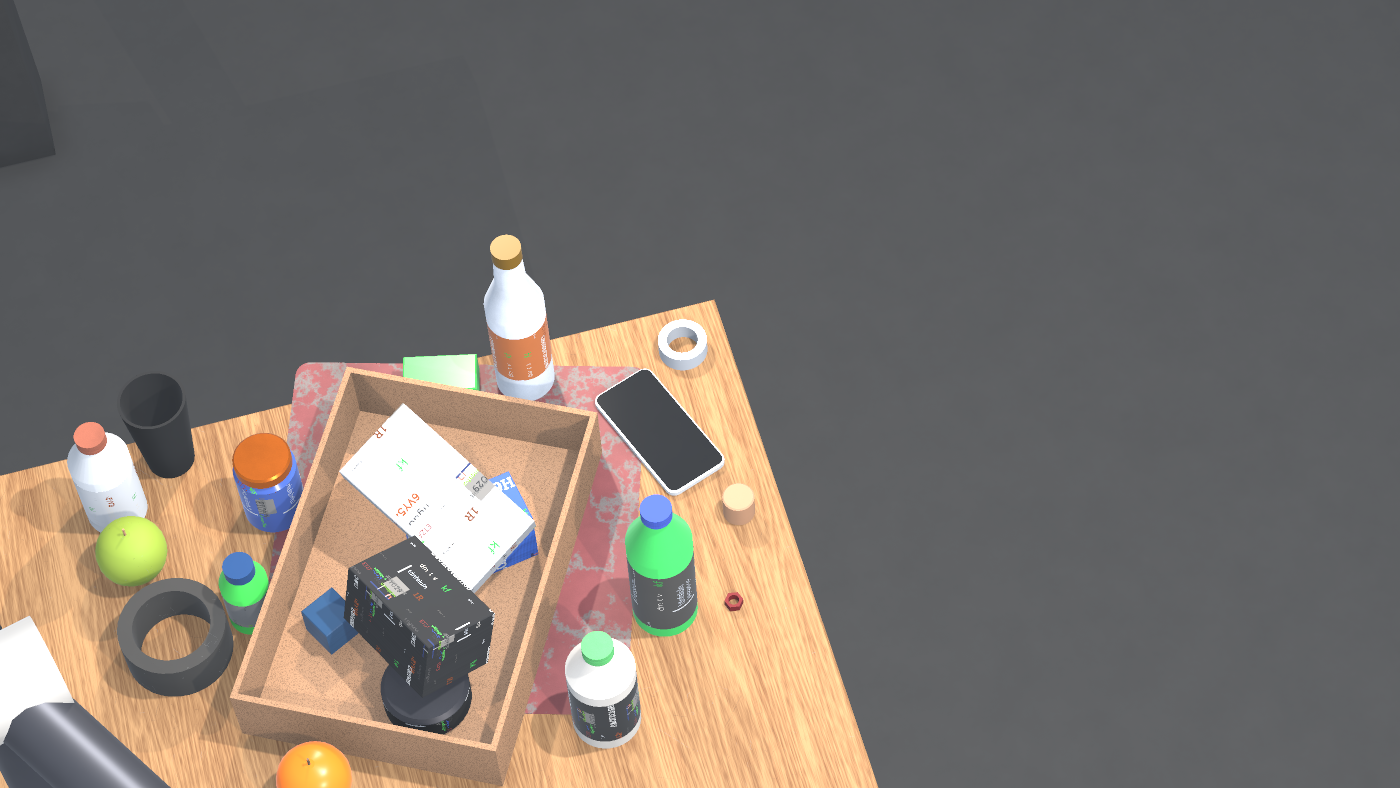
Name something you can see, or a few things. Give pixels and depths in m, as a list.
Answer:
- cup (158,421): 3.147 m

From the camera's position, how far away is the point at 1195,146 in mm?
4264

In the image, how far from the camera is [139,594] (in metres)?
3.03

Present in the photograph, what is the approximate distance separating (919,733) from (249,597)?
109.0 cm

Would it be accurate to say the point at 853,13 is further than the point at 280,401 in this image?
Yes

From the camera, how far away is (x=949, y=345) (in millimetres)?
4104

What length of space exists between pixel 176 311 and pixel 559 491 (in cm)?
121.3

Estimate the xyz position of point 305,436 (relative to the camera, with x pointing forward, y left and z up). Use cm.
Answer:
(317.3, 40.2, -4.3)

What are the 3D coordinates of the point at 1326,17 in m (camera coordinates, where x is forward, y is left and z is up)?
(4.377, -0.880, 0.529)

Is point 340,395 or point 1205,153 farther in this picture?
point 1205,153

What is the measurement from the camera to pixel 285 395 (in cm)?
410.0

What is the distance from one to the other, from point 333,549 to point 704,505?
0.37 m

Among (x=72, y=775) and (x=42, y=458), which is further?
(x=42, y=458)

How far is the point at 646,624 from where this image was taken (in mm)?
3023

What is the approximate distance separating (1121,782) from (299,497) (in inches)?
46.53

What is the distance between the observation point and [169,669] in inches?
117.33

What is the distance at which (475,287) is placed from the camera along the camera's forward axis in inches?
164.63

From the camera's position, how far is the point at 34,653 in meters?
2.49
